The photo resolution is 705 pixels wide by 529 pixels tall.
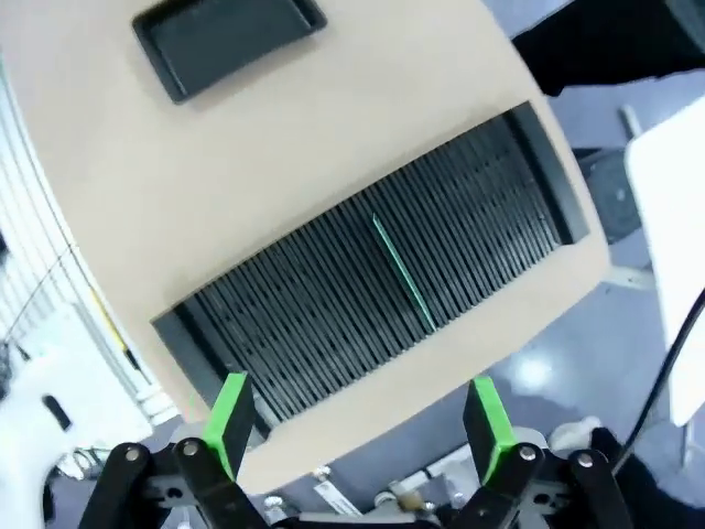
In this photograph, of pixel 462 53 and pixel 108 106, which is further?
pixel 462 53

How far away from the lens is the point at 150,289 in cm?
40.2

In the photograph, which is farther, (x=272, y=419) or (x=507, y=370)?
(x=507, y=370)

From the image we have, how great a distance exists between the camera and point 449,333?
0.461m

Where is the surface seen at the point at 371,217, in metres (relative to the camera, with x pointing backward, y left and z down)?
(-0.407, -0.021, -0.060)

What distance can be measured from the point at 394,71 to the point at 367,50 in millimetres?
41

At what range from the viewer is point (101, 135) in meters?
0.371

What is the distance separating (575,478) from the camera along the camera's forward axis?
0.082 meters

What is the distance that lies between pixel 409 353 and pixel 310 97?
12.40 inches

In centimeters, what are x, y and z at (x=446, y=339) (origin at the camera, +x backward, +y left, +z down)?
(-46.2, -11.4, 7.9)

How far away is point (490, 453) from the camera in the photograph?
101 mm

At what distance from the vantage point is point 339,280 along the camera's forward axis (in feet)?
1.350

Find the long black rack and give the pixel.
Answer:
[321, 324]

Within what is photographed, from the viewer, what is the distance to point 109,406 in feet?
1.698

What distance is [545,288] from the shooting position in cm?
47.5

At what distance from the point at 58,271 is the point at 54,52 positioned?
332 millimetres

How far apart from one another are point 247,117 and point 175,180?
104mm

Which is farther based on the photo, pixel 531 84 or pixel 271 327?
pixel 531 84
